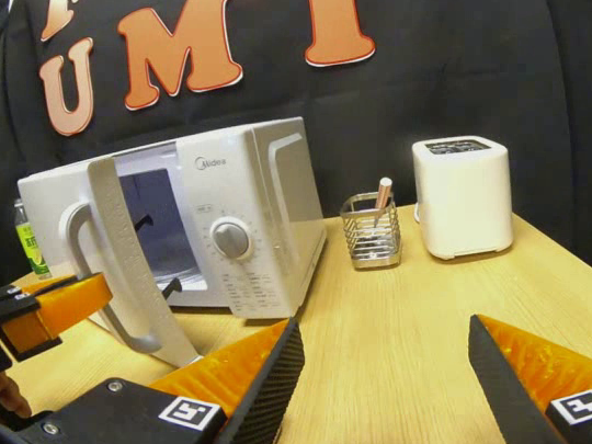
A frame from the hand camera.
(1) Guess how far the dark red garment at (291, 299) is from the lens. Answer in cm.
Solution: I can't tell, because I don't see any dark red garment.
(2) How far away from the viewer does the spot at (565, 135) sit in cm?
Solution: 59.9 centimeters.
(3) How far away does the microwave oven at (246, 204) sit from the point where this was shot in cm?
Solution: 33.4 centimeters.
